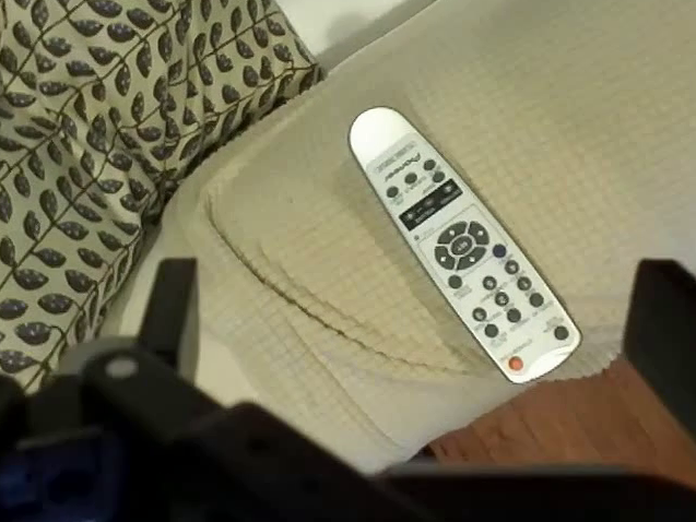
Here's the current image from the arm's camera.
**Question:** Is the remote closer to the right or left edge of the photo? Return JSON.
**Answer:** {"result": "right"}

**Question:** Hit the remote from its right side, as seen in the image: would it move toward the picture's middle? Return JSON.
**Answer:** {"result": "yes"}

